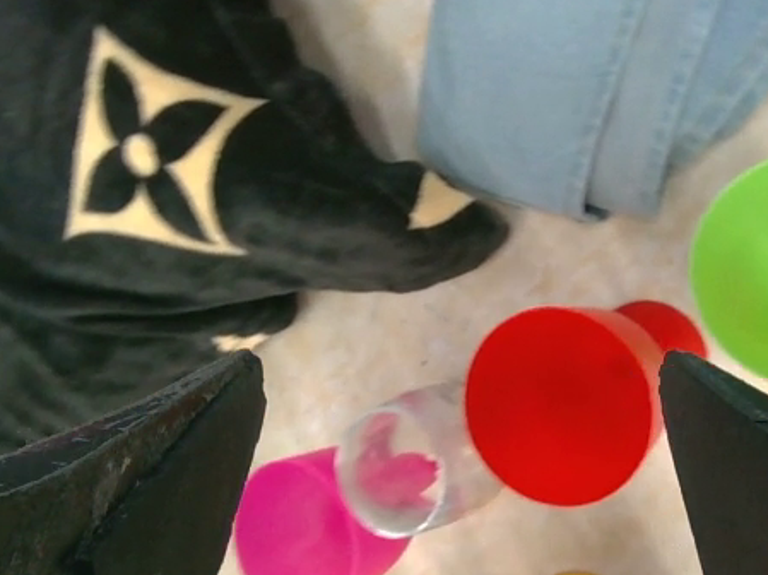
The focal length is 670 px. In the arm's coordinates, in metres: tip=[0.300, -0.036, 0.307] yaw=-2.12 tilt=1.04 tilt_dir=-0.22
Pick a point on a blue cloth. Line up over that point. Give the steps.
Blue cloth: pixel (628, 2)
Spot straight below the gripper: (627, 351)
Gap right in the image ≈ -0.029 m
Gap up in the image ≈ 0.200 m
Image right, in the arm's axes = (cos(yaw), sin(yaw)) = (cos(-2.12), sin(-2.12)) = (-0.522, -0.853)
Image up, in the arm's axes = (-sin(yaw), cos(yaw)) = (0.853, -0.522)
Move = gap right * image right + gap up * image up = -0.029 * (-0.522, -0.853) + 0.200 * (0.853, -0.522) = (0.186, -0.080) m
New position = tip + move = (0.300, -0.036) + (0.186, -0.080) = (0.486, -0.116) m
Distance to move = sqrt(0.186^2 + (-0.080)^2) = 0.202 m
Already lined up (within 0.02 m)? 0.202 >= 0.02, so no
